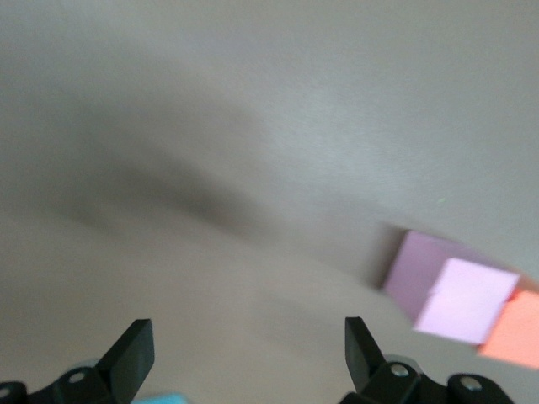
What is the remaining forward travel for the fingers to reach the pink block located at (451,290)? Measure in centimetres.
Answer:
7.5
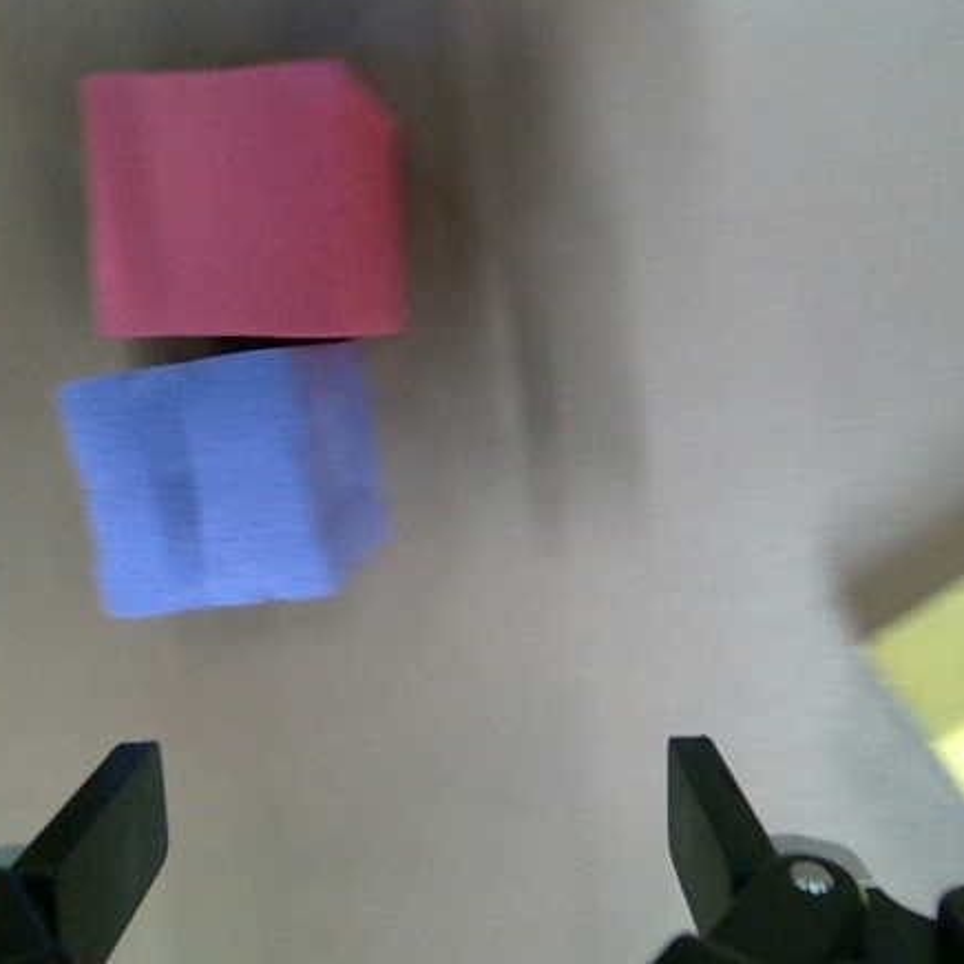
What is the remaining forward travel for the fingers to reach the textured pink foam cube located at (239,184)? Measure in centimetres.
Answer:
3.7
